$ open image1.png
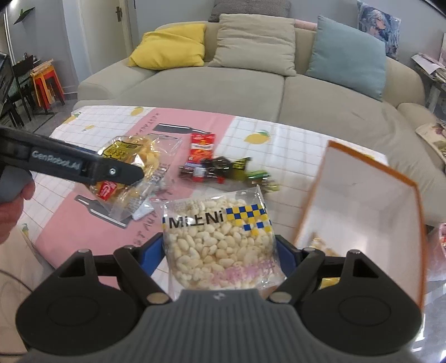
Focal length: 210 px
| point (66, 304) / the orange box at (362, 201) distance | 48.0 cm |
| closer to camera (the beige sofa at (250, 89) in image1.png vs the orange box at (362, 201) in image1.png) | the orange box |
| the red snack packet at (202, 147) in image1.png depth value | 48.8 cm |
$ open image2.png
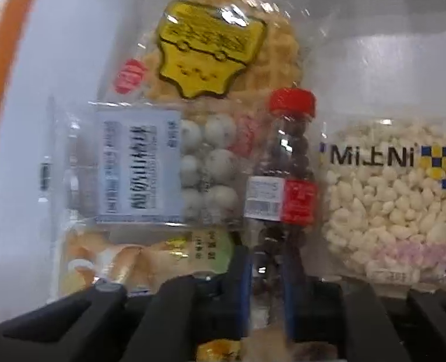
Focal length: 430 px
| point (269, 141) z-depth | 18.1 cm |
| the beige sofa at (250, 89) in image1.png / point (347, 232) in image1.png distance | 63.3 cm |
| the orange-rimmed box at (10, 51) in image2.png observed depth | 17.5 cm |
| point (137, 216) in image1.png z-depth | 36.4 cm |
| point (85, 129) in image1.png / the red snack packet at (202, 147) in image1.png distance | 46.8 cm |
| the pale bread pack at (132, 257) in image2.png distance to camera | 19.6 cm |
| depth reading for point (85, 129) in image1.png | 60.8 cm |
